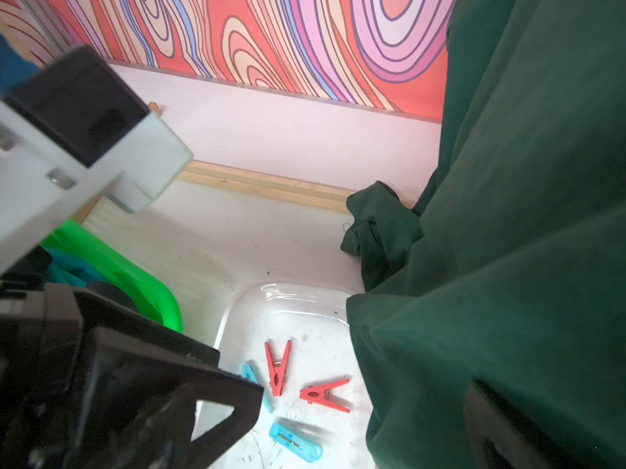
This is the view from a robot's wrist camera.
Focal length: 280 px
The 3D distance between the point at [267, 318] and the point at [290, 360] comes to 2.3 inches.
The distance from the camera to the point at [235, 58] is 23.6 inches.
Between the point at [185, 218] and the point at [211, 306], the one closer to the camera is the point at [211, 306].
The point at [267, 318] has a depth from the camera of 14.3 inches.
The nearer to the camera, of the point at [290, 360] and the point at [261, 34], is the point at [290, 360].
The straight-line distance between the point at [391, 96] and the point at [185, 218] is 17.2 inches.
